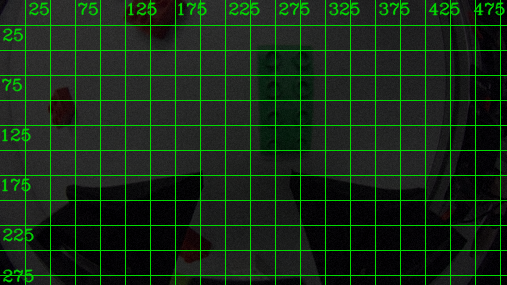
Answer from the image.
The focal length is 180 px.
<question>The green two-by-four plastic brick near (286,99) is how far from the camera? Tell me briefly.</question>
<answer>The distance between the lens and the green two-by-four plastic brick near (286,99) is 96 millimeters.</answer>
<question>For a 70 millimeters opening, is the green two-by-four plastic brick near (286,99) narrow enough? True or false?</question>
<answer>True</answer>
